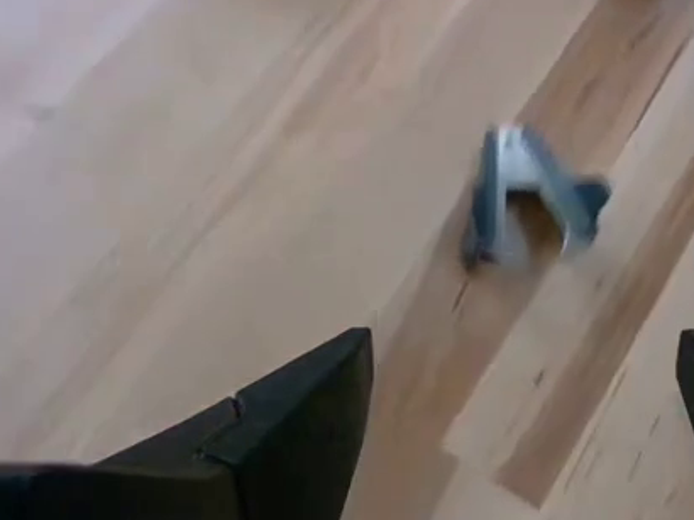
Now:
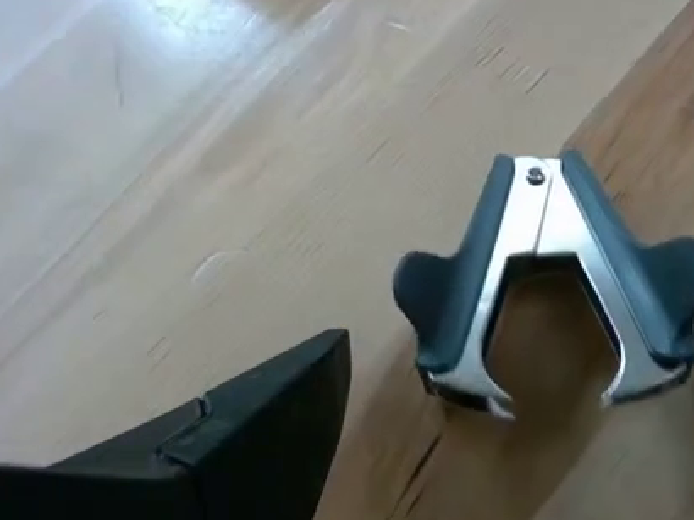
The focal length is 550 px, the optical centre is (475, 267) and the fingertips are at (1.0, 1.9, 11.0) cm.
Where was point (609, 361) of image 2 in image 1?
[555, 237]
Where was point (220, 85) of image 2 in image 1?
[288, 66]
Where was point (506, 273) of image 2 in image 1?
[503, 200]
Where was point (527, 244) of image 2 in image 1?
[513, 183]
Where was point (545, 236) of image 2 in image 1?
[521, 176]
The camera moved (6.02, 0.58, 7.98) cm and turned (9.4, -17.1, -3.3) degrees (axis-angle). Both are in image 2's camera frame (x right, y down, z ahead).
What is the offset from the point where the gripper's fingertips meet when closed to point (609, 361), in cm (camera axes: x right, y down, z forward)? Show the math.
Same point in image 1: (555, 237)
Lens distortion: small
Without the rotation = (555, 237) rotated by (-9.4, 17.1, 3.3) degrees = (736, 340)
Shift in x = 736 - 609 = 127 px
Pixels from centre = 736 - 475 = 261 px
Depth = (focal length * move right - pixels from centre * move ahead) / shift = (550 * 6.02 - 261 * 7.98) / 127 = (3311 - 2082.78) / 127 = 1228.22 / 127 = 9.7 cm
Right of the camera = (x - centre x) * depth / focal length = (609 - 475) * 9.7 / 550 = 2.4 cm
Down from the camera = (y - centre y) * depth / focal length = (361 - 267) * 9.7 / 550 = 1.7 cm
From the fingertips = (right, down, depth) - fingertips = (2.4, 1.7, 9.7) - (1.0, 1.9, 11.0) = (1.4, -0.2, -1.3) cm
Between the fingers? yes
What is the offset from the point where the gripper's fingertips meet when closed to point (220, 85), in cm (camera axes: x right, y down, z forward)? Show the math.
Same point in image 1: (288, 66)
Lens distortion: small
Without the rotation = (288, 66) rotated by (-9.4, 17.1, 3.3) degrees = (471, 166)
Shift in x = 471 - 220 = 251 px
Pixels from centre = 471 - 475 = -4 px
Depth = (focal length * move right - pixels from centre * move ahead) / shift = (550 * 6.02 - (-4) * 7.98) / 251 = (3311 - (-31.92)) / 251 = 3342.92 / 251 = 13.3 cm
Right of the camera = (x - centre x) * depth / focal length = (220 - 475) * 13.3 / 550 = -6.2 cm
Down from the camera = (y - centre y) * depth / focal length = (85 - 267) * 13.3 / 550 = -4.4 cm
From the fingertips = (right, down, depth) - fingertips = (-6.2, -4.4, 13.3) - (1.0, 1.9, 11.0) = (-7.2, -6.3, 2.3) cm
Between the fingers? no
